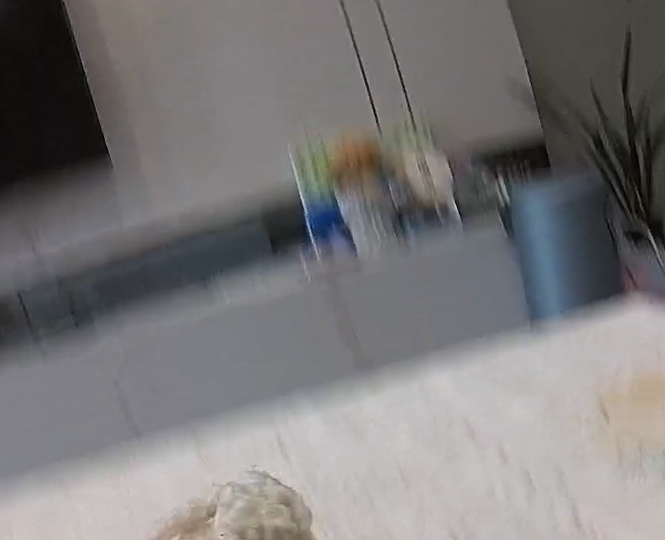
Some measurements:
Input: Which is farther from the spot the photo was taken from, the point at (468, 177) or the white rug seen at (530, 475)?
(1) the point at (468, 177) (2) the white rug seen at (530, 475)
Output: (1) the point at (468, 177)
Input: I want to know how far the point at (105, 28) is from the camera.
(1) 250 cm (2) 170 cm
Output: (2) 170 cm
Input: depth of the point at (82, 154)
(1) 322 cm (2) 163 cm (3) 1247 cm (4) 633 cm
Output: (2) 163 cm
Input: the depth at the point at (263, 270)?
(1) 183 cm (2) 110 cm (3) 303 cm
Output: (1) 183 cm
Input: Give me the depth of the point at (115, 116).
(1) 371 cm (2) 794 cm (3) 173 cm
Output: (3) 173 cm
Input: depth from camera for the point at (171, 37)
(1) 109 cm (2) 174 cm (3) 440 cm (4) 277 cm
Output: (2) 174 cm
Input: Less than 450 cm from the camera: is that where the point at (447, 74) is?
(1) Yes (2) No
Output: (1) Yes
